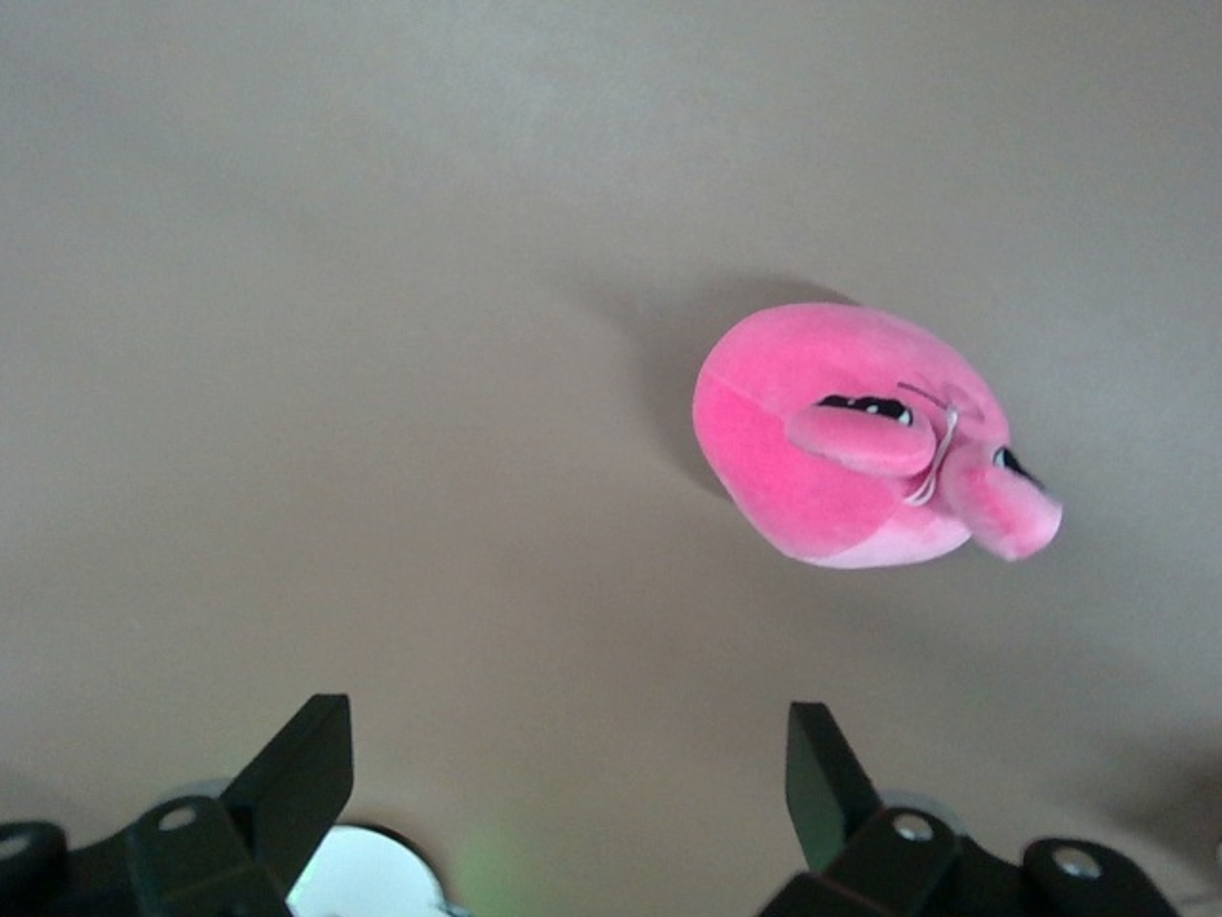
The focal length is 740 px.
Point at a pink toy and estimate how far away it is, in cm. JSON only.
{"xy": [854, 438], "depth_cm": 30.9}
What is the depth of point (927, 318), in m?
0.46
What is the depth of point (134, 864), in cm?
9.8
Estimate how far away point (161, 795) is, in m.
0.67
